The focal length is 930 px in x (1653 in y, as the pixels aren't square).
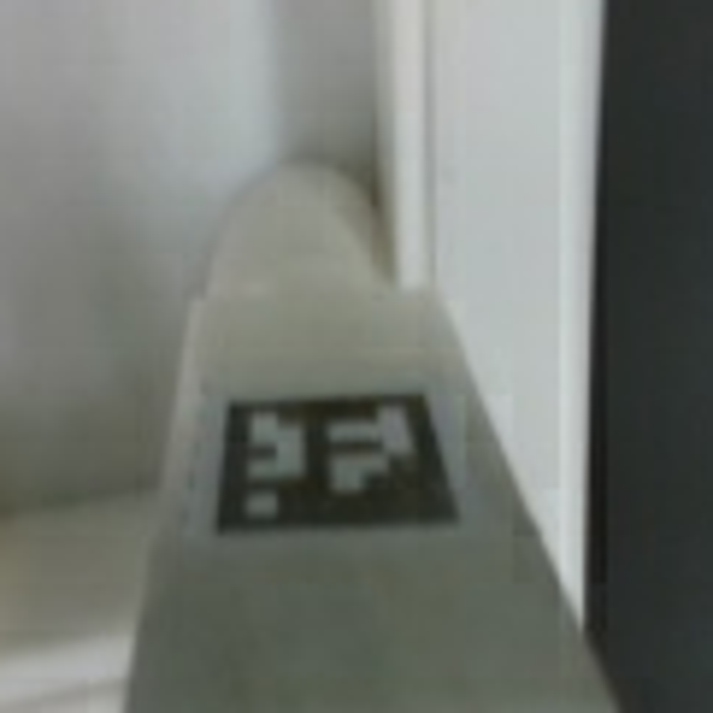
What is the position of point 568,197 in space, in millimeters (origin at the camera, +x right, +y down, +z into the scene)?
(27, -12, 123)

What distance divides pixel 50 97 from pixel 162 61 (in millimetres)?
18

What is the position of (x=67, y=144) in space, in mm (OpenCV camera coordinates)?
(-45, -19, 142)

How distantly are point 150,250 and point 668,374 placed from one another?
3.45 inches

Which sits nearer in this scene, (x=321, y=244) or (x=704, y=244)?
(x=321, y=244)

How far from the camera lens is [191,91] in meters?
0.143

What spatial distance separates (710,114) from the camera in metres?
0.153

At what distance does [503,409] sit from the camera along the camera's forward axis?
12.9 cm

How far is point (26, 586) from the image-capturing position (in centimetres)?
14.3

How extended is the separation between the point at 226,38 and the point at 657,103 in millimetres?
68

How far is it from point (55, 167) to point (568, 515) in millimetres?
82

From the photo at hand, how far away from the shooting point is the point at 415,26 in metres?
0.117

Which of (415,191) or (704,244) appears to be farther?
(704,244)

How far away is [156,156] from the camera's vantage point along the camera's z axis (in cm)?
14.4

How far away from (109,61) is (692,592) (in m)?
0.114

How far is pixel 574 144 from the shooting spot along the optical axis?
12.1 cm

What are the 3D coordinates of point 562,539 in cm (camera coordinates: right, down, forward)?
(2.9, 1.5, 13.4)

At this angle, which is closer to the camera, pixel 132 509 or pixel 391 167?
pixel 391 167

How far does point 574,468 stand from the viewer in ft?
0.431

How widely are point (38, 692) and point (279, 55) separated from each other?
0.213ft

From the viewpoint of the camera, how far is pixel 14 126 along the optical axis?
141mm
